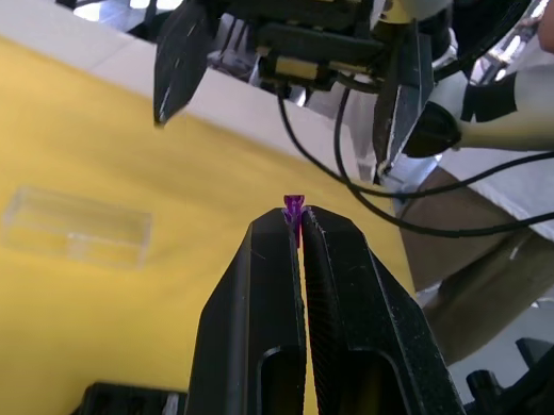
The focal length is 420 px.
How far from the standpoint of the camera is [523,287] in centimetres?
85.5

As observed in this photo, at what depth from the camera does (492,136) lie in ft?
1.095

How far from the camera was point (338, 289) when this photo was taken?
6.8 centimetres

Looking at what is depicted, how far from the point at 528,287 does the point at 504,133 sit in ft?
2.119

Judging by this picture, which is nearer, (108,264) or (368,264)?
(368,264)

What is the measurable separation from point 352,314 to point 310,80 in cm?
14.4

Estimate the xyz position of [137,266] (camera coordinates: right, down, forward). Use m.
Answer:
(-0.093, 0.039, 0.281)

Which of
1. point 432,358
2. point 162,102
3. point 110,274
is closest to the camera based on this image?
point 432,358

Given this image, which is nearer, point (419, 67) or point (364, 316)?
point (364, 316)

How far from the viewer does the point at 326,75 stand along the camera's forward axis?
0.187 m

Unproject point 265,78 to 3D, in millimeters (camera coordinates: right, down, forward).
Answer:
(-5, -59, 190)

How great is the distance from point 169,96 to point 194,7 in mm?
43

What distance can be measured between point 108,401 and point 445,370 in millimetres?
180

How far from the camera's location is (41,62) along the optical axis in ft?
1.512

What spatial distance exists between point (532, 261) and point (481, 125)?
61.7 centimetres

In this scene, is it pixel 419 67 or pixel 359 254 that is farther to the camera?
pixel 419 67

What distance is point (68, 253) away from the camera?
26.7 centimetres

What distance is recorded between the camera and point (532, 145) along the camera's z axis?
329mm

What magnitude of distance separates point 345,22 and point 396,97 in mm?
46

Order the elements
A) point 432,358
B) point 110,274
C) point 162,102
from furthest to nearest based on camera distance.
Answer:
point 110,274 > point 162,102 > point 432,358

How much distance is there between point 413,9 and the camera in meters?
0.179

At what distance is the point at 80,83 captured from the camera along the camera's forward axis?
17.96 inches

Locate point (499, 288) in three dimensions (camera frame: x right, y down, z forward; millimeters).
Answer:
(445, 163, 879)
